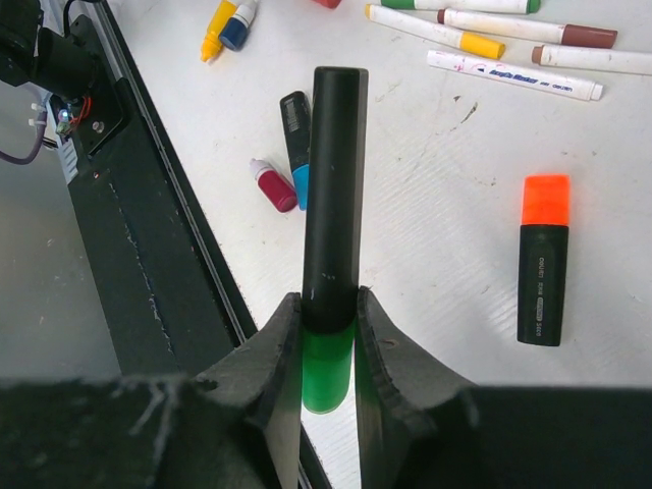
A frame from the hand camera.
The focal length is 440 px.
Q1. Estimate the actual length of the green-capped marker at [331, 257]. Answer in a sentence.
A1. Judging from the image, the green-capped marker at [331, 257] is about 9.8 cm long.

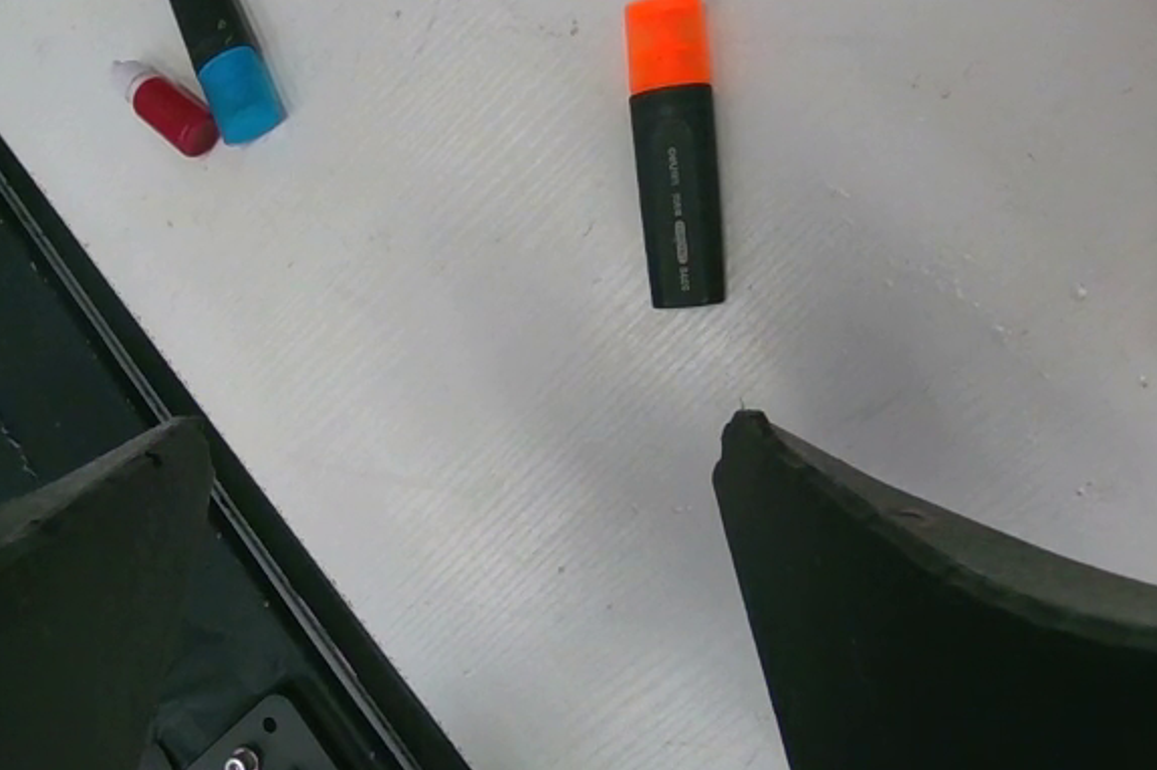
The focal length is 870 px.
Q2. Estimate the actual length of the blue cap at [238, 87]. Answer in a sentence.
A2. Judging from the image, the blue cap at [238, 87] is about 3.7 cm long.

